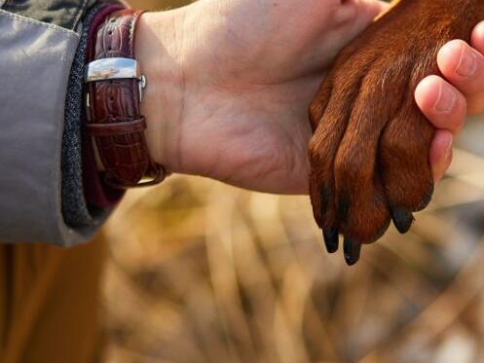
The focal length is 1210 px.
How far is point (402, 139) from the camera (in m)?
0.417
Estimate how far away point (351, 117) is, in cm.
42.1
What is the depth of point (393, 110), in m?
0.424
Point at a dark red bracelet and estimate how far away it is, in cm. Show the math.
Position in the image: (118, 102)
Edge pixels: (106, 9), (128, 186)
Span in the image = sqrt((128 - 106)^2 + (186 - 9)^2) = 178 px
Real span ≈ 6.5 cm
Depth = focal length * real span / span in the image = 1210 * 6.5 / 178 = 44.2 cm
